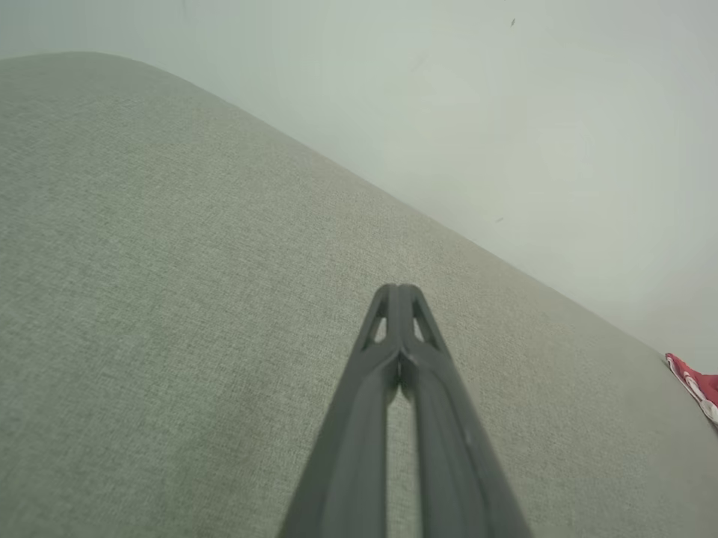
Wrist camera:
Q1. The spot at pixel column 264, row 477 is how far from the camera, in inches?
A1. 6.2 inches

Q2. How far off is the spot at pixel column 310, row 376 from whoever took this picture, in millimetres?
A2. 201 millimetres

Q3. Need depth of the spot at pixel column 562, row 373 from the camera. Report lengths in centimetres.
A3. 31.8 centimetres

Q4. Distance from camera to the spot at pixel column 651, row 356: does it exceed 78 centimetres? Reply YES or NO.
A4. NO

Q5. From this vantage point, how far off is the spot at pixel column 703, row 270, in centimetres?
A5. 66.3 centimetres

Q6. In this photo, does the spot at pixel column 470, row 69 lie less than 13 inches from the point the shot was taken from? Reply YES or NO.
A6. NO

